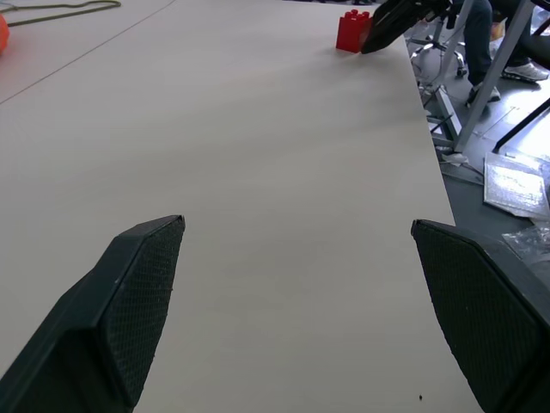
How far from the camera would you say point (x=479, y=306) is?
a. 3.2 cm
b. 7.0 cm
b. 7.0 cm
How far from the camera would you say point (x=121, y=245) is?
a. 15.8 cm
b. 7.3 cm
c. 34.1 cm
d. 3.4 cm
b. 7.3 cm
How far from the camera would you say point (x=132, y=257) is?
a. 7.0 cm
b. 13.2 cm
a. 7.0 cm
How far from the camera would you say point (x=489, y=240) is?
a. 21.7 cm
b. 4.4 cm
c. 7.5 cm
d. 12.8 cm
c. 7.5 cm
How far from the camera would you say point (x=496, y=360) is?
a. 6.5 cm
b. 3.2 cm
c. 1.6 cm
a. 6.5 cm
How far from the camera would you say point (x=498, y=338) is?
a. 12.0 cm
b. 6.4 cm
b. 6.4 cm
